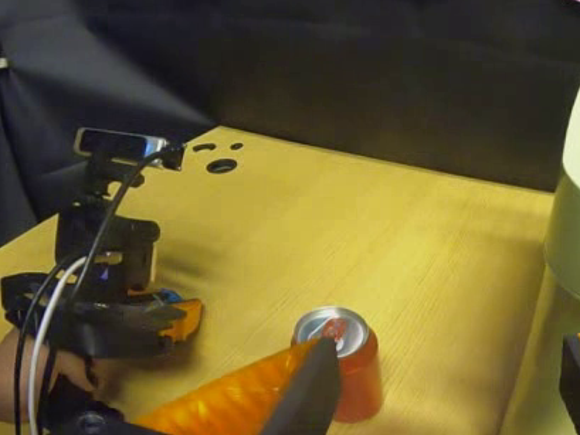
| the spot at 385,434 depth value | 33.6 cm |
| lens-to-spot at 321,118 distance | 70.6 cm |
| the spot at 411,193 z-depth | 63.6 cm |
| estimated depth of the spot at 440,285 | 47.3 cm |
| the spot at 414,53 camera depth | 51.7 cm |
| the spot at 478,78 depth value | 49.2 cm |
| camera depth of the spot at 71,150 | 92.2 cm |
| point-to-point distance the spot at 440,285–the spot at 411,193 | 20.7 cm |
